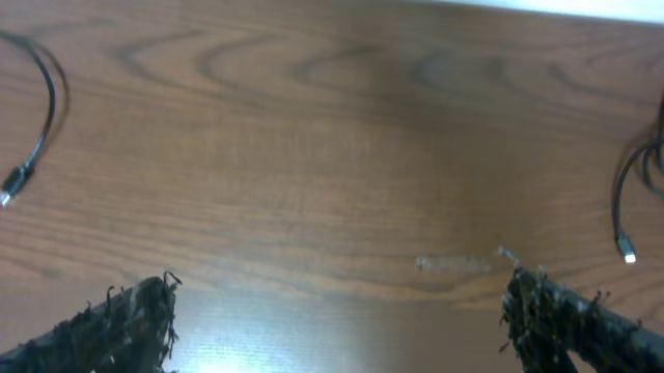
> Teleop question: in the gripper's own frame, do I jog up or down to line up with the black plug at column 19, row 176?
down
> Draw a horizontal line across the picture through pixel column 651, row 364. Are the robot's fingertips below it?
no
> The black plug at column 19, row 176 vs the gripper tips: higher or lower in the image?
higher
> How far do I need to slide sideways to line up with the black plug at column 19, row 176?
32.6 cm to the left
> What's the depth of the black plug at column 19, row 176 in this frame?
34.9 cm
